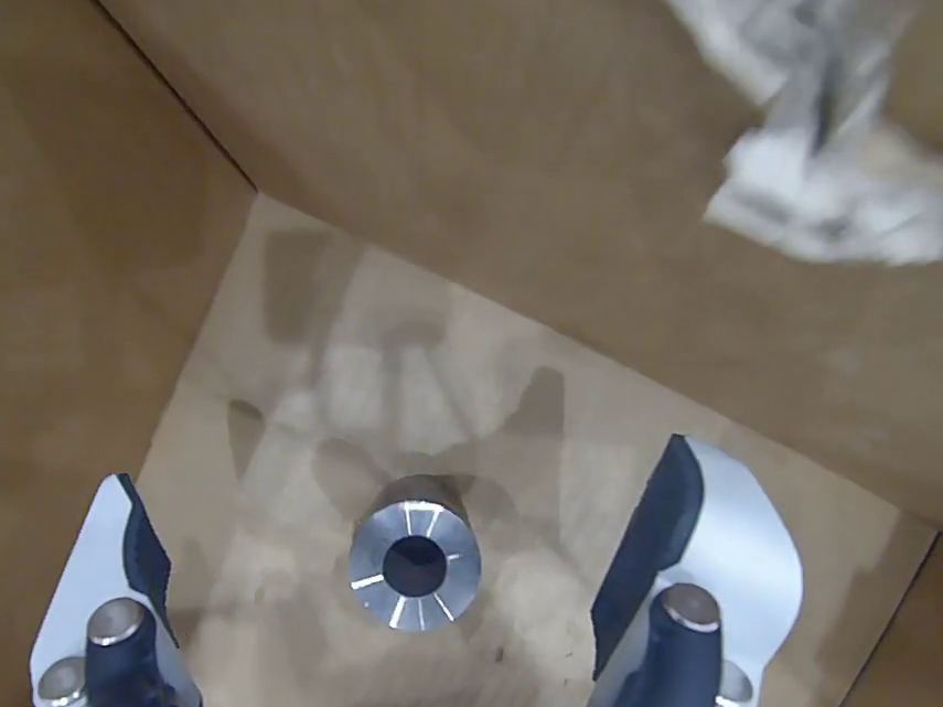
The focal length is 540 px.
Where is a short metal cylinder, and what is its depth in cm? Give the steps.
Position in the image: (415, 558)
Endpoints: (351, 553), (479, 553)
Span in the image = 479 - 351 = 128 px
Actual span ≈ 3.7 cm
Distance from the camera = focal length * actual span / span in the image = 540 * 3.7 / 128 = 15.6 cm
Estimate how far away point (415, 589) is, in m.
0.154
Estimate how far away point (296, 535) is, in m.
0.205
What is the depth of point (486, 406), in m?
0.197
